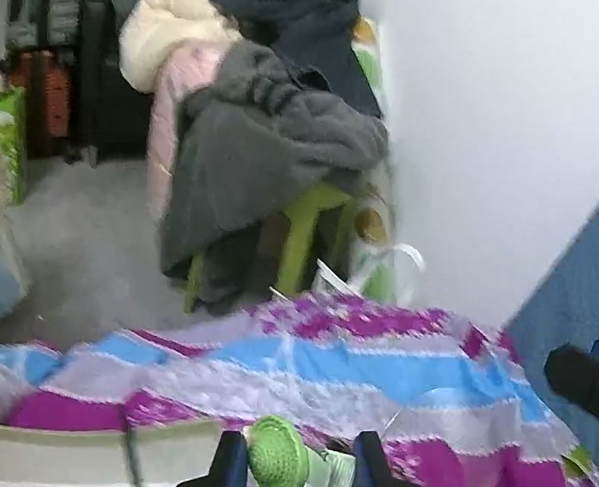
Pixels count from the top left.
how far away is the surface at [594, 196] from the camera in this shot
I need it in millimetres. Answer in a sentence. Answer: The camera is 519 millimeters from the surface at [594, 196].
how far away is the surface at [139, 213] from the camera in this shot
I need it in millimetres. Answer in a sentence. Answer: The camera is 1342 millimeters from the surface at [139, 213].
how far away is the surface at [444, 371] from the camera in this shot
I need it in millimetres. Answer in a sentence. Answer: The camera is 487 millimeters from the surface at [444, 371].
